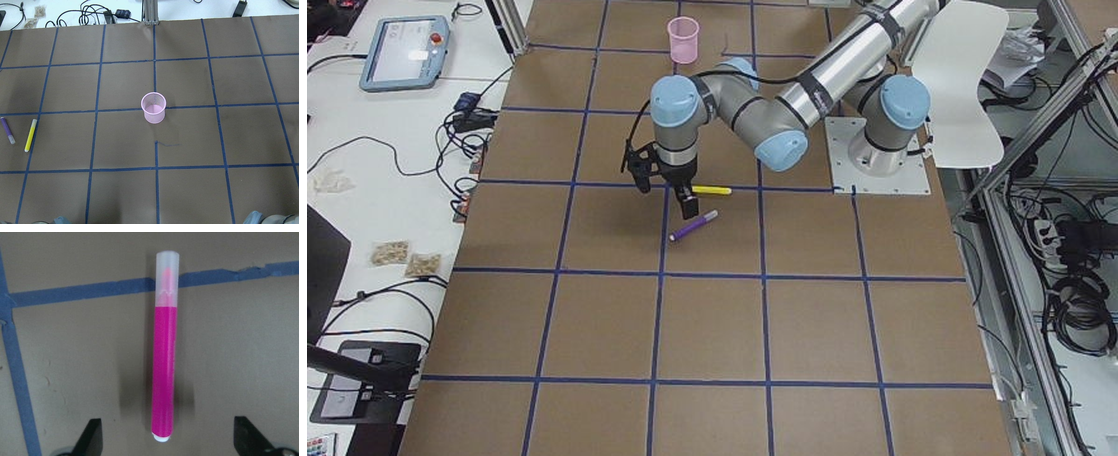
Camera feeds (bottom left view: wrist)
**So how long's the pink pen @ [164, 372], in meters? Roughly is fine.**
0.13 m end to end.

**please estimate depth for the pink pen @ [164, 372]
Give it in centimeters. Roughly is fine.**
15 cm from the camera.

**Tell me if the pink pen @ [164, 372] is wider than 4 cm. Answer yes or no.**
No.

